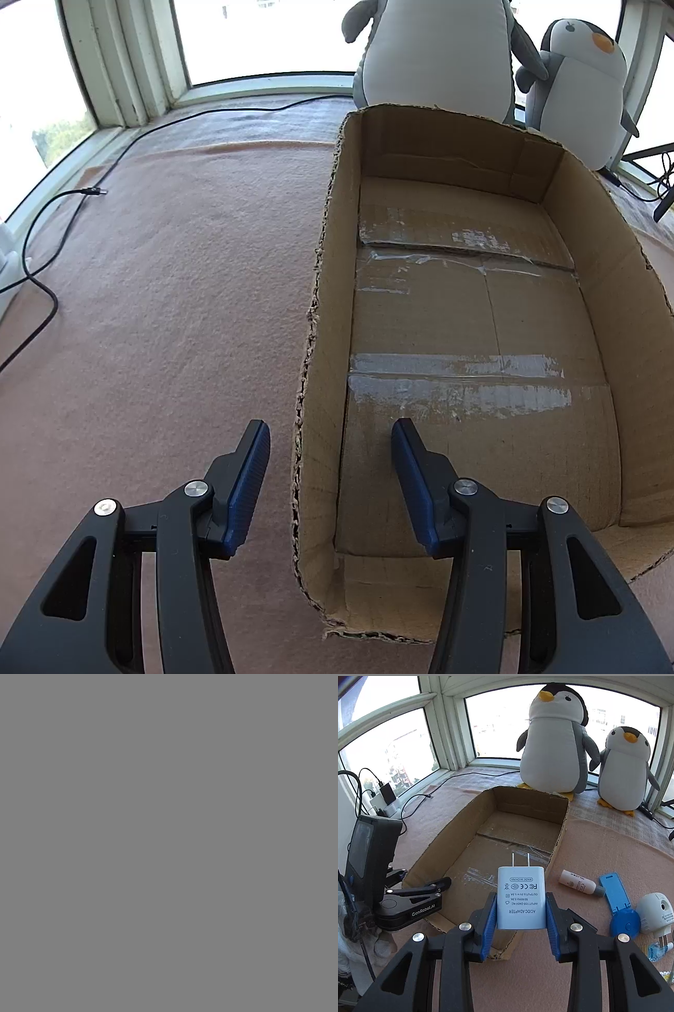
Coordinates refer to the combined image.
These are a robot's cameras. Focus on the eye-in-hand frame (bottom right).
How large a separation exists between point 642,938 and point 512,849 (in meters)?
0.260

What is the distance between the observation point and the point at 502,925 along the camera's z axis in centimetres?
9.4

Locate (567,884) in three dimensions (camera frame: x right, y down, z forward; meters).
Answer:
(0.086, 0.056, 0.207)

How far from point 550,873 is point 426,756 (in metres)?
0.632

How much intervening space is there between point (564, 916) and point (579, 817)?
0.283m

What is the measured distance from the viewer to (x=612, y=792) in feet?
0.966

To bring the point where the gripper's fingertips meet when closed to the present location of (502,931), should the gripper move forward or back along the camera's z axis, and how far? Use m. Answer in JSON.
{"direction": "forward", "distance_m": 0.059}

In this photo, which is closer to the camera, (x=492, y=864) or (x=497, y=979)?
(x=497, y=979)

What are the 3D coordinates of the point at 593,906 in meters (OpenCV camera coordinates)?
(0.122, 0.086, 0.188)

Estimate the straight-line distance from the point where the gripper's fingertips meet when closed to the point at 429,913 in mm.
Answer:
105

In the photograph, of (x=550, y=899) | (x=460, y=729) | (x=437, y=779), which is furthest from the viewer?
(x=437, y=779)

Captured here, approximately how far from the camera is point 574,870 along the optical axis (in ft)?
0.759

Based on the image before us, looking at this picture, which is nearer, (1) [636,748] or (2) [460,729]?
(1) [636,748]

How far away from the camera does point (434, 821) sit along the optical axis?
37.6cm

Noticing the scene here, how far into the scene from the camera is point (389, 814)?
0.393 meters

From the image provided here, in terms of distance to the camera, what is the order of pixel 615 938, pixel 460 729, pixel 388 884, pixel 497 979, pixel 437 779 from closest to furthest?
1. pixel 615 938
2. pixel 497 979
3. pixel 388 884
4. pixel 460 729
5. pixel 437 779

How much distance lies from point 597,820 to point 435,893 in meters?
0.326

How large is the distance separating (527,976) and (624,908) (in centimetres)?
15.4

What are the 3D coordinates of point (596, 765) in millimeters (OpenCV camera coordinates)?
(208, -193, 304)

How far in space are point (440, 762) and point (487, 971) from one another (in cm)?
70.5

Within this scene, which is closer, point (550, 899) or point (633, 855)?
point (550, 899)

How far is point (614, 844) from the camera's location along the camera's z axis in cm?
25.3

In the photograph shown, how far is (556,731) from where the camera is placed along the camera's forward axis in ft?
0.888

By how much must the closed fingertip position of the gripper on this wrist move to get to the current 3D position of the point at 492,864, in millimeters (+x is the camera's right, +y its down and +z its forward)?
(-34, -14, 132)

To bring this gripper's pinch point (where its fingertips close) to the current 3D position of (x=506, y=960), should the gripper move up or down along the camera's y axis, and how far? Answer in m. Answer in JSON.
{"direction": "down", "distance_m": 0.096}

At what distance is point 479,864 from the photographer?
262 mm

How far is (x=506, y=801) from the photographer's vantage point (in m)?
0.329
